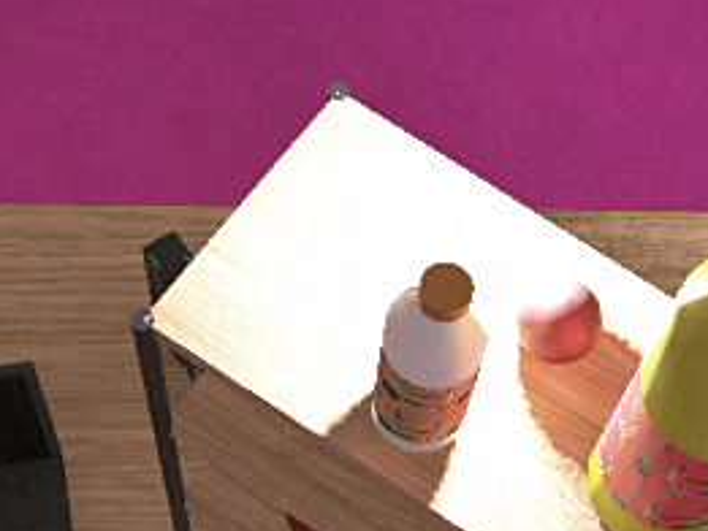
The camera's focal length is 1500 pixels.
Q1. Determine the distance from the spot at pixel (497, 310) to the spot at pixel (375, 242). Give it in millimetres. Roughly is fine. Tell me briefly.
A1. Close to 93 mm.

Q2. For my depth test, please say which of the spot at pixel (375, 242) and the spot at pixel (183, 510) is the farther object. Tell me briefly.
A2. The spot at pixel (183, 510), it's more distant.

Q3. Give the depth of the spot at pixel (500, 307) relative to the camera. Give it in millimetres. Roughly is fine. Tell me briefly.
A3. Roughly 984 mm.

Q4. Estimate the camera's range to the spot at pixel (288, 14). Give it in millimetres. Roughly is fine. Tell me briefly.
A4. Roughly 2625 mm from the viewpoint.

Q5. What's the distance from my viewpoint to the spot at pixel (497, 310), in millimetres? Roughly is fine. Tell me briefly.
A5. It's 983 mm away.

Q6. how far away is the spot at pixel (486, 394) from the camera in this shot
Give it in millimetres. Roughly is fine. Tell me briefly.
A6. 955 mm from the camera.

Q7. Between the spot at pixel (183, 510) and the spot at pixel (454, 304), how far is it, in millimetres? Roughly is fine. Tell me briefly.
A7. Somewhere around 569 mm.

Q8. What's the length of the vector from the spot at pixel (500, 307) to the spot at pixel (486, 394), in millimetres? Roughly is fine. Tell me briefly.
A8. Around 63 mm.

